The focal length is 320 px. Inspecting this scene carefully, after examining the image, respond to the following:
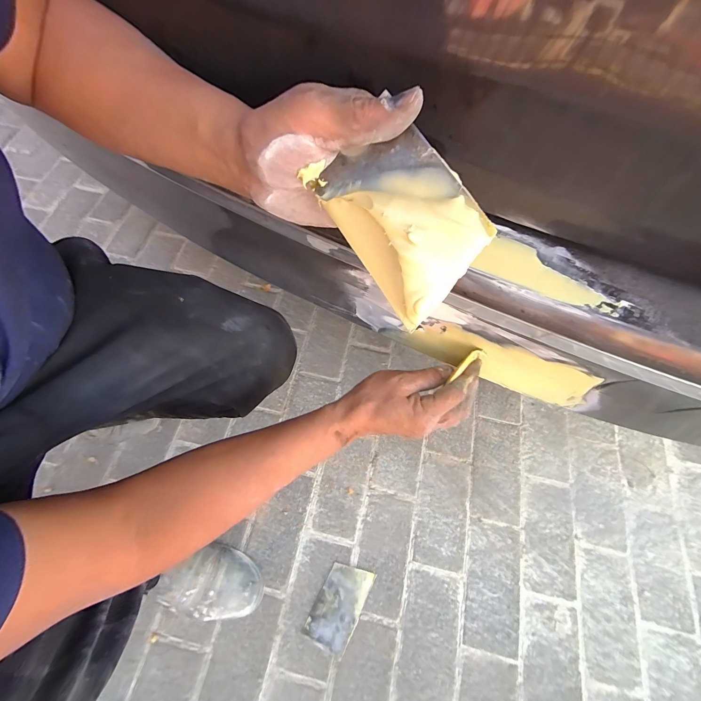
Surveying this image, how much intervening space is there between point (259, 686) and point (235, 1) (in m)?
0.812

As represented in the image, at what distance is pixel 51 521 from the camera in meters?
0.239

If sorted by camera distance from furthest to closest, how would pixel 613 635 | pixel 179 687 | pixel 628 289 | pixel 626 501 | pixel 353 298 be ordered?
pixel 626 501 > pixel 613 635 > pixel 179 687 > pixel 353 298 > pixel 628 289

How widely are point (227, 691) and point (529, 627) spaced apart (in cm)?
50.2

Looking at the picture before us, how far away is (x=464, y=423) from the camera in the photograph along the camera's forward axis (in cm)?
67.8

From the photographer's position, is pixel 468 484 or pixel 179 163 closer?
pixel 179 163

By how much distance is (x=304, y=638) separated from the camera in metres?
0.526

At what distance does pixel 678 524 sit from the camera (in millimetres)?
615

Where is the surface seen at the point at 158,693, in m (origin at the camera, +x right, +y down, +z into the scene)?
(-0.292, 0.523, 0.488)

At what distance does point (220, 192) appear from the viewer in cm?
32.5

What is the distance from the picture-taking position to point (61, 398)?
302 mm

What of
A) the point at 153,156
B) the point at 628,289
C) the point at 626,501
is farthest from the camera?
the point at 626,501

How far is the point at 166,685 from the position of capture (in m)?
0.495

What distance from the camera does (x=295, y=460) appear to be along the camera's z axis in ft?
1.095

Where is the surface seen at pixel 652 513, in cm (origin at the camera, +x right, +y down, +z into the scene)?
(58.8, 31.8, 62.3)

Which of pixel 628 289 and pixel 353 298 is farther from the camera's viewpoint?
pixel 353 298

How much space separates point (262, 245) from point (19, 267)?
8.33 inches

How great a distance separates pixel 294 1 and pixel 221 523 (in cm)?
41.0

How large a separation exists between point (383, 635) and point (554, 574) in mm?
324

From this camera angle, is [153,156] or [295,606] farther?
[295,606]

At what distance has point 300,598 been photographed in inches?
21.48

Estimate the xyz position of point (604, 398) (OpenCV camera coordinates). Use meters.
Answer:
(0.273, 0.052, 0.344)

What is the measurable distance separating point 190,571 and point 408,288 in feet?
1.862
